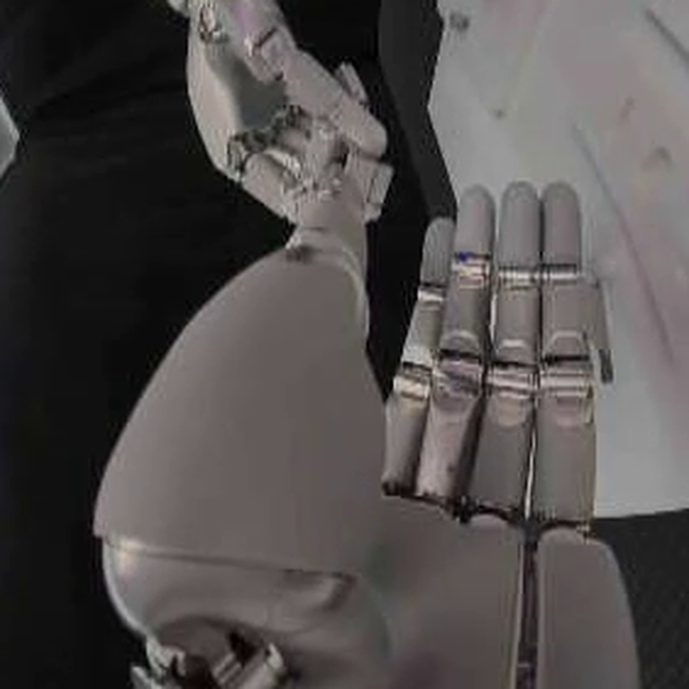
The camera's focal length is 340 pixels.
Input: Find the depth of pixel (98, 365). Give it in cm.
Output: 66.0
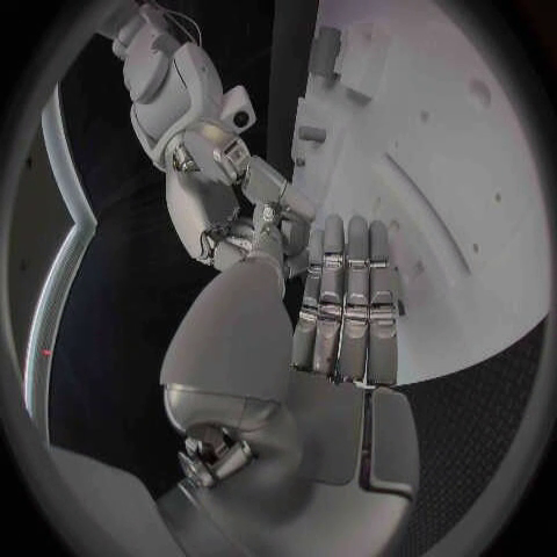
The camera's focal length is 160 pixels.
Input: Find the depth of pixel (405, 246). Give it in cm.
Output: 11.4
